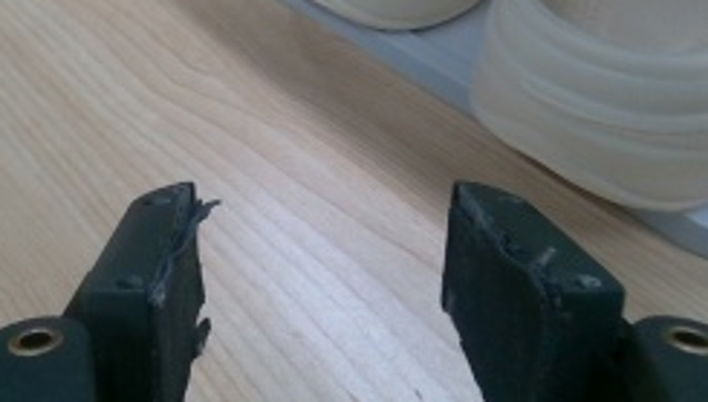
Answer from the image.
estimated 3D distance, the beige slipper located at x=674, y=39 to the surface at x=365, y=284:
11.2 centimeters
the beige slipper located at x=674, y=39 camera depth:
18.8 centimeters
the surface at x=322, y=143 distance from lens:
23.1 centimeters
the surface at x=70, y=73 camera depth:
26.4 centimeters
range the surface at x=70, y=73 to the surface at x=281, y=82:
9.7 centimeters
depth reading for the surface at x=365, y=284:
19.7 centimeters
